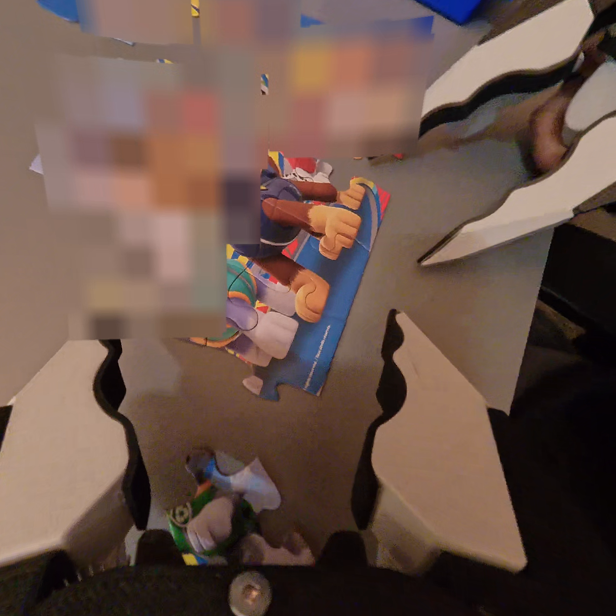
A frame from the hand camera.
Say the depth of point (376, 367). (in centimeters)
19.0 cm

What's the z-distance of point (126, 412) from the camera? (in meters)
0.143 m

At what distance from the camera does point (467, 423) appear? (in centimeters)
8.7 cm

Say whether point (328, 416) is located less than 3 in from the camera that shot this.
no

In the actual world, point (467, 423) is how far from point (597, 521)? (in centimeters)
18.4 cm

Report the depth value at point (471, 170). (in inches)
10.5 in

